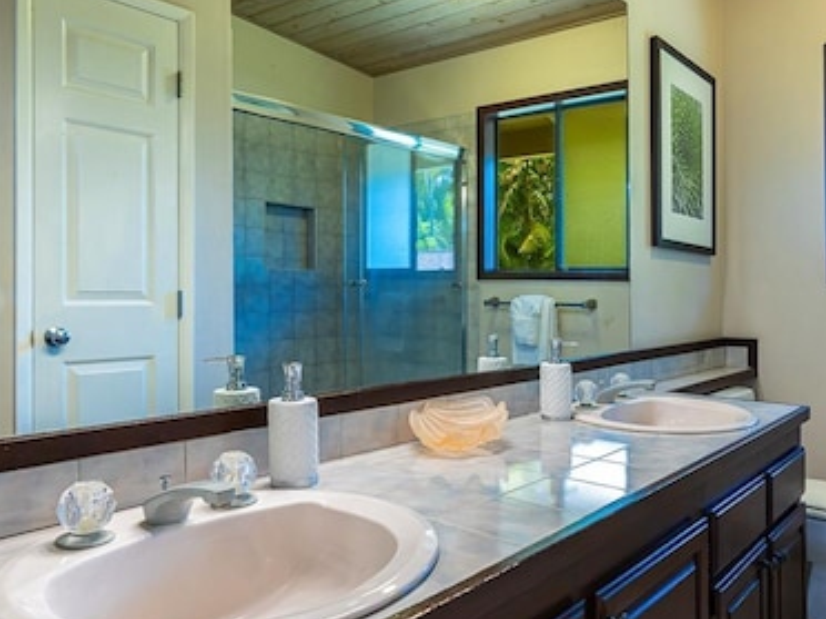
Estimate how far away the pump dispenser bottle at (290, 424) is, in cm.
109.8
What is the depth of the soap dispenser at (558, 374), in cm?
174.9
